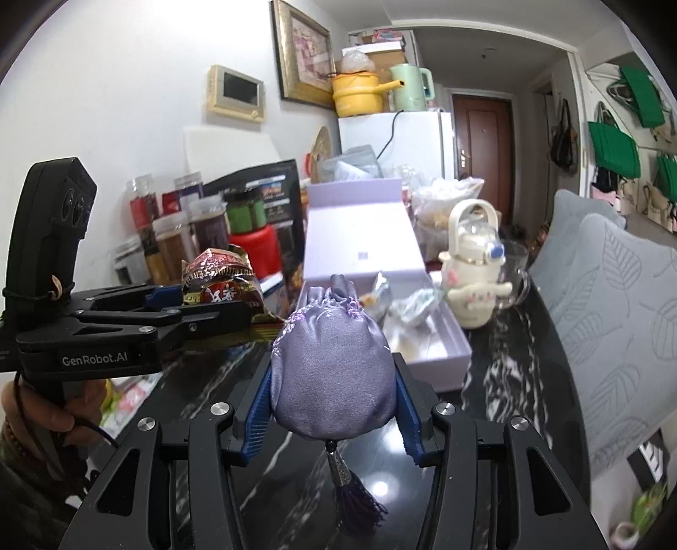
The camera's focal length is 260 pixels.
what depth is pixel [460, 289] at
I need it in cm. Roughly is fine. ~33 centimeters
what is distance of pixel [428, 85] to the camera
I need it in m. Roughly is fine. ~0.86 meters
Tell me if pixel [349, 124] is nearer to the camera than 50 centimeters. no
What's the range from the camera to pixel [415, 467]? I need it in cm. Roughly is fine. ~21 centimeters
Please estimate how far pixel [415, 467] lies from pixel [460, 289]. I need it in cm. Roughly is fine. ~24 centimeters
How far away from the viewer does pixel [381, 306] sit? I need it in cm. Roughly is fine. ~39 centimeters
